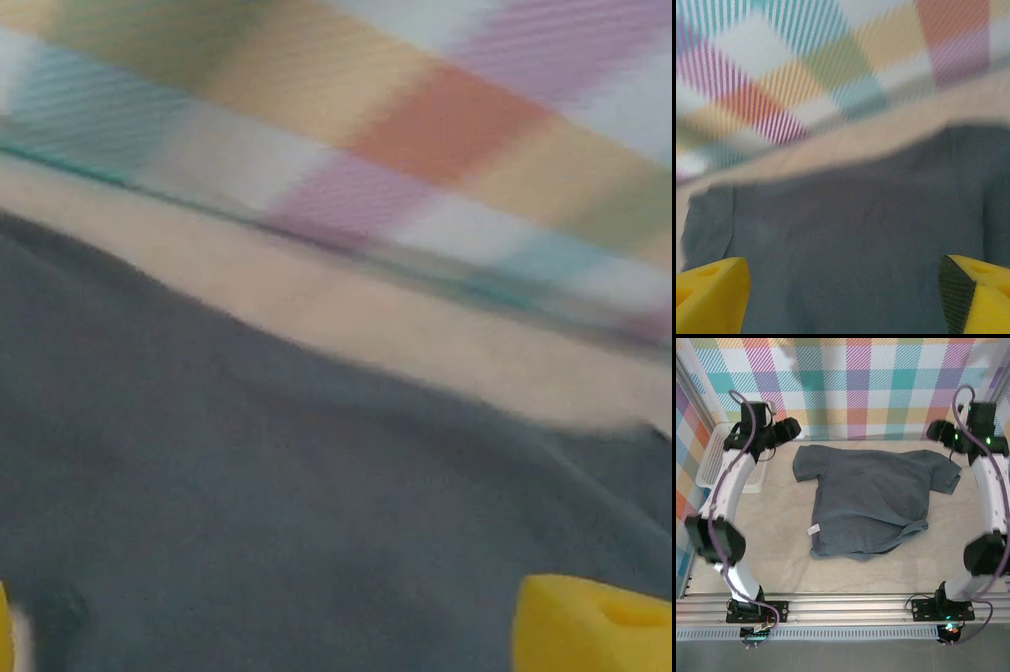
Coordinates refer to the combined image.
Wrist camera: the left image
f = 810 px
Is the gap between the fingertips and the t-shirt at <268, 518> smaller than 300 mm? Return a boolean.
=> False
